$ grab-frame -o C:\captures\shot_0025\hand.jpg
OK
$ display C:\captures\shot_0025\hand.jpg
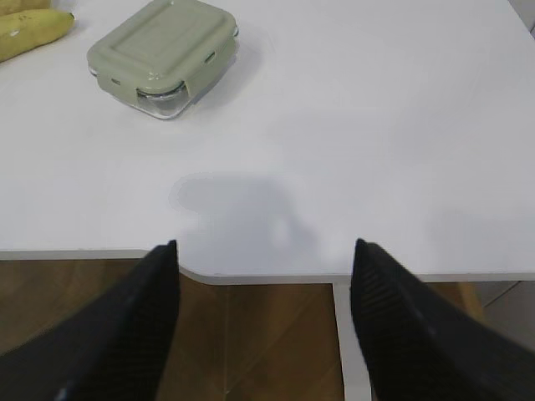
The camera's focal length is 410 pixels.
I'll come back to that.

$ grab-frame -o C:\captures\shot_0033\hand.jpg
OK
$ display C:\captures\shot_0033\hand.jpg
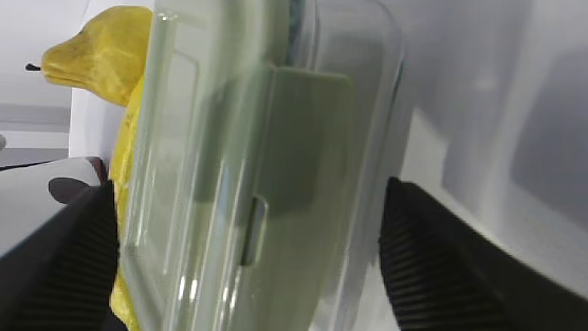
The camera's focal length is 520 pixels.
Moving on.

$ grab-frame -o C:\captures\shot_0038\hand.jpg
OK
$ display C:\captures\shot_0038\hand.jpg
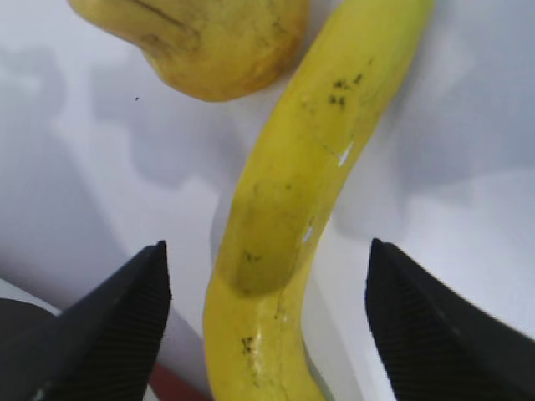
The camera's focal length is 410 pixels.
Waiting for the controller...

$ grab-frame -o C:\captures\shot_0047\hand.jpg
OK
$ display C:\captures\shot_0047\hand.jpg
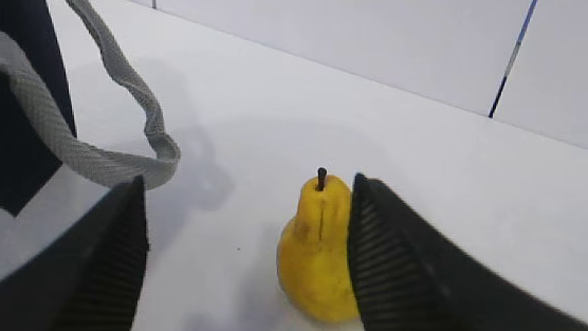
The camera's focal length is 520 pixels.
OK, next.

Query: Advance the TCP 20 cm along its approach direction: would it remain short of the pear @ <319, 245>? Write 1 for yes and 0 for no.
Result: 0
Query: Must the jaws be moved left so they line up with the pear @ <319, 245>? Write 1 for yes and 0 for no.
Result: 0
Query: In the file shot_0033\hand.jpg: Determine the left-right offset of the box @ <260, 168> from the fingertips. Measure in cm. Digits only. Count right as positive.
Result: 0.4
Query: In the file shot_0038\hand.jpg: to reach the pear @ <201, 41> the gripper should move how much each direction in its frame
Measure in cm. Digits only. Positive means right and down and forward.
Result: (-1.9, -6.1, 3.9)
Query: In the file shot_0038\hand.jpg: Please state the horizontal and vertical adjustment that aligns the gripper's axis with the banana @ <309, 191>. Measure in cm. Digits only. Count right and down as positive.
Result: (1.5, -1.5)
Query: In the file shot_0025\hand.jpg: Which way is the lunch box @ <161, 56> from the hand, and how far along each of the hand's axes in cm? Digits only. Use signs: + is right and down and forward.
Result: (-9.0, -2.4, 29.9)
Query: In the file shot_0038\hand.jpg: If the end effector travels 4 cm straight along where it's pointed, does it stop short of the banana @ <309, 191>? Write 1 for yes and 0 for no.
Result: 0
